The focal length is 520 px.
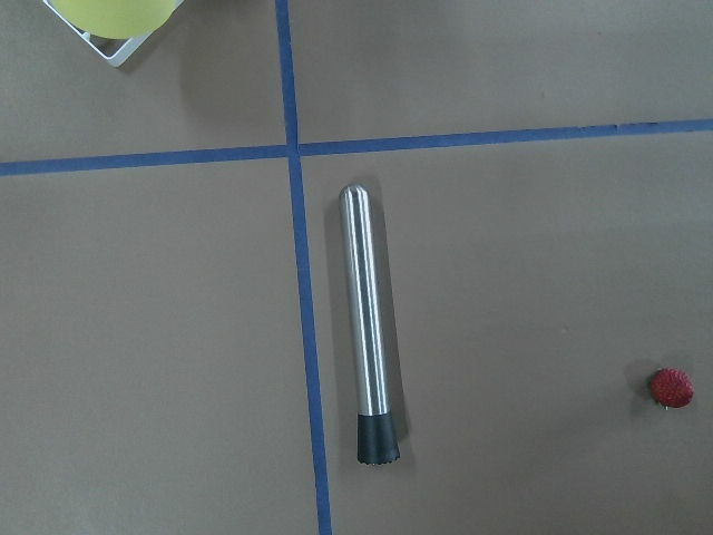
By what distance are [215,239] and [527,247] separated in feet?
0.810

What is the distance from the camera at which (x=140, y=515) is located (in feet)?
1.269

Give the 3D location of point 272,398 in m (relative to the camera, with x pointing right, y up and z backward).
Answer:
(-0.065, -0.098, -0.398)

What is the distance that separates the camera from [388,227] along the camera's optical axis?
16.11 inches

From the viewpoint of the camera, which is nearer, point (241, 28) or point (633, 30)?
point (241, 28)

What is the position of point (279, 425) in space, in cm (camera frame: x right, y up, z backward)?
(-6.0, -11.9, -39.7)

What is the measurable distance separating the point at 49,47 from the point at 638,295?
19.79 inches

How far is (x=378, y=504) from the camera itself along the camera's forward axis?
15.85 inches

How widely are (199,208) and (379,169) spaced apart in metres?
0.142

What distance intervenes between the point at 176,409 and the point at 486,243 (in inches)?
10.72

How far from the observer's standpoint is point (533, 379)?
0.416m

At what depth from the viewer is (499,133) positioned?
0.419 m

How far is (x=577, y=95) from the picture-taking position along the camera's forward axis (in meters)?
0.425

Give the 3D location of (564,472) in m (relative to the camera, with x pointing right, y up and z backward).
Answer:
(0.166, -0.162, -0.416)

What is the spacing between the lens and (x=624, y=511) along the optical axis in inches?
16.52

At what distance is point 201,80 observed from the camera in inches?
15.72

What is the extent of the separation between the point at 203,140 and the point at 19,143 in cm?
13.5

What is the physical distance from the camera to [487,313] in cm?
41.4

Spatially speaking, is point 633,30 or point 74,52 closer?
point 74,52

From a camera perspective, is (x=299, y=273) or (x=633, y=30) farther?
(x=633, y=30)

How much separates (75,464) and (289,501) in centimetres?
16.1
